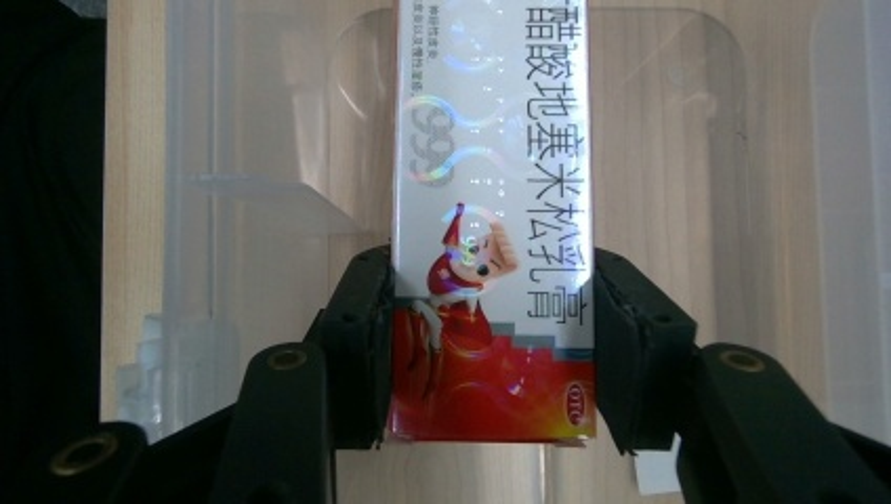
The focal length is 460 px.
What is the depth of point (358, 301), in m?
0.080
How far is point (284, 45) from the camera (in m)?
0.183
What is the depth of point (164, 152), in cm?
17.9
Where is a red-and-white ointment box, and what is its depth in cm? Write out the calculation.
Position in the image: (492, 246)
Endpoints: (396, 220), (591, 220)
Size in pixels = 591 - 396 = 195 px
Actual size: about 4.0 cm
Depth = focal length * actual size / size in pixels = 460 * 4.0 / 195 = 9.4 cm
